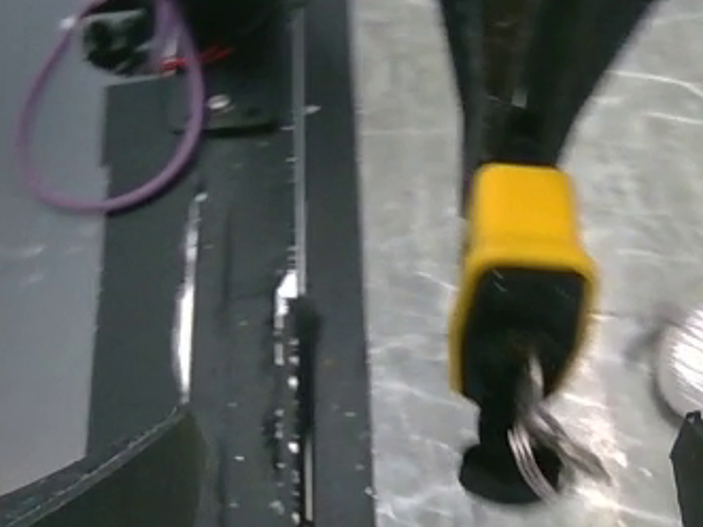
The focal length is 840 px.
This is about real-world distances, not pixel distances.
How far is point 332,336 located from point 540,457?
1.048 ft

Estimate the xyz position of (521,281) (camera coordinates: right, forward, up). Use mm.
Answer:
(34, 167, -4)

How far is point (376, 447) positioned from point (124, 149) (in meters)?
0.259

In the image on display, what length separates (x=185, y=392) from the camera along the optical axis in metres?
0.479

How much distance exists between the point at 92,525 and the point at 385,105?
47.5cm

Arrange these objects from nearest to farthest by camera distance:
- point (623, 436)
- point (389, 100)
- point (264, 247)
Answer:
1. point (623, 436)
2. point (264, 247)
3. point (389, 100)

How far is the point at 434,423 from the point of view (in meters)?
0.453

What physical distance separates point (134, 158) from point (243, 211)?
0.083 m

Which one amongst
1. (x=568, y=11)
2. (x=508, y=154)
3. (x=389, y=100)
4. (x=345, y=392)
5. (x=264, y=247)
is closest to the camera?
(x=568, y=11)

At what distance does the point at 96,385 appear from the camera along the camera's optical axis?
488mm

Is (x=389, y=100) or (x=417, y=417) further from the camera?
(x=389, y=100)

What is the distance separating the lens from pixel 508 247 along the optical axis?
167 millimetres

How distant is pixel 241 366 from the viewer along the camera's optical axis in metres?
0.483

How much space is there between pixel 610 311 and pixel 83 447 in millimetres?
304

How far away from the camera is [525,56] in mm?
190

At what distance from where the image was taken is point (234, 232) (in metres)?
0.527

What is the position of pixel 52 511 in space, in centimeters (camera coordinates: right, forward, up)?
(-3.5, 10.2, -3.0)

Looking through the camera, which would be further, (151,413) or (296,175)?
(296,175)

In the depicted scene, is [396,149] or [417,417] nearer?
[417,417]

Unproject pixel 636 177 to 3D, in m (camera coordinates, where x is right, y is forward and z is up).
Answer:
(0.177, 0.509, 0.054)

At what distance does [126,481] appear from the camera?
0.122 meters

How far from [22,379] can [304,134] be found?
0.225 m

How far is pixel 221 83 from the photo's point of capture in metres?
0.579
